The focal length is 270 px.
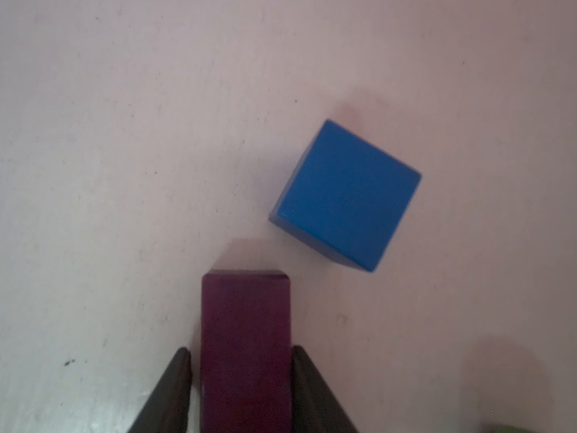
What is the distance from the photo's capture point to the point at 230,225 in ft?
0.34

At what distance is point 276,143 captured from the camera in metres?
0.11

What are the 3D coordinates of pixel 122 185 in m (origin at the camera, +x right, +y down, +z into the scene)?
(-0.066, -0.011, 0.097)

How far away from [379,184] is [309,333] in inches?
2.27

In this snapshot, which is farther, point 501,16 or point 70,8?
point 501,16

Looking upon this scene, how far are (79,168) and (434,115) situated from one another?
14.3 centimetres

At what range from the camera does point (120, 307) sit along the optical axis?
0.310ft

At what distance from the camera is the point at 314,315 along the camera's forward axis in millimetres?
107

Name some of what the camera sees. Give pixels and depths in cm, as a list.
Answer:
- purple brick [245,315]: 8.3 cm
- blue cube [348,194]: 8.1 cm
- table [31,135]: 9.1 cm

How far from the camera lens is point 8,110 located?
0.297ft

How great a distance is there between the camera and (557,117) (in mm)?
127

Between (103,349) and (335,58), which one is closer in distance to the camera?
(103,349)

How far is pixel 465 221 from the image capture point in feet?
0.39

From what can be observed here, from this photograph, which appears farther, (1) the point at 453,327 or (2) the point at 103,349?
(1) the point at 453,327

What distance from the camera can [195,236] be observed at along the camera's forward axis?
10.1 centimetres

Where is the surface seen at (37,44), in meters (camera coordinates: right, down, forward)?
(-0.105, -0.068, 0.094)

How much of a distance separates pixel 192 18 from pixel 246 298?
10.8cm

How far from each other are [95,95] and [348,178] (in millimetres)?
103
